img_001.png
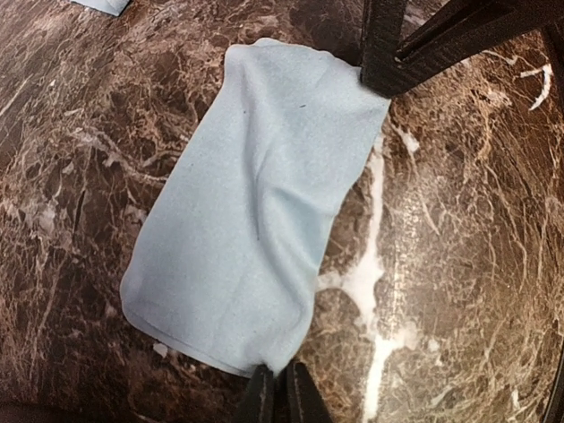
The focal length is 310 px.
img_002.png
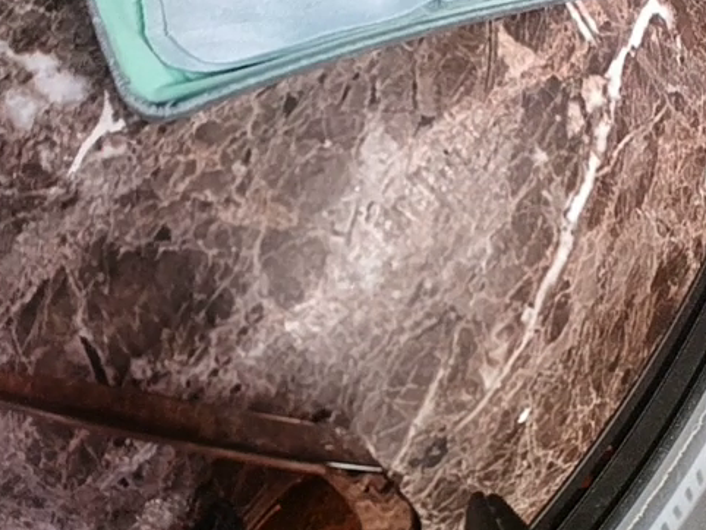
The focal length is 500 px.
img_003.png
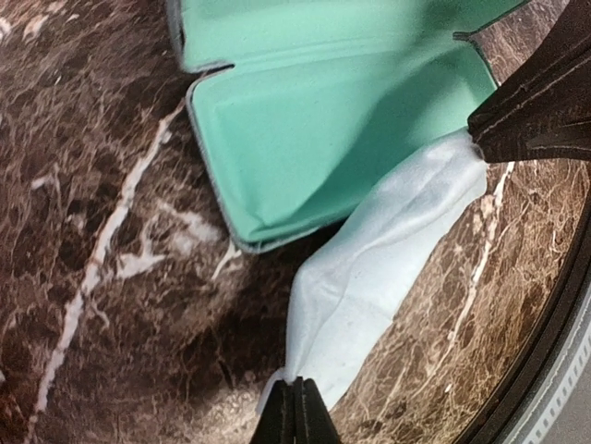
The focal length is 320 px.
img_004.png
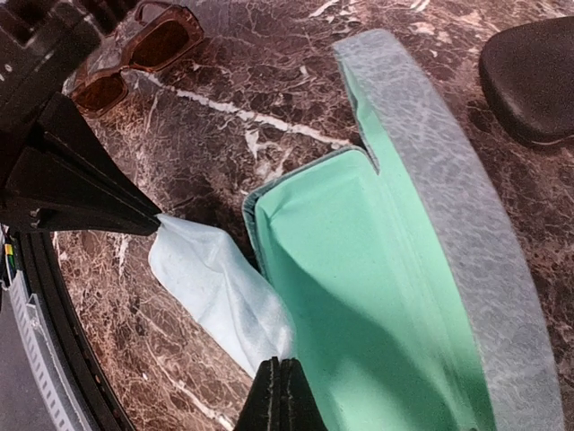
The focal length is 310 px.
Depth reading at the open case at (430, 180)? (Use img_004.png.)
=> 2.3 inches
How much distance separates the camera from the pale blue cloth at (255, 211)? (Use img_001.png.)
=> 4.1 inches
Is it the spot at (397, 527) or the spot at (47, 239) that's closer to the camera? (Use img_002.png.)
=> the spot at (47, 239)
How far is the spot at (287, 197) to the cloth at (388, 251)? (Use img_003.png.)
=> 1.7 inches
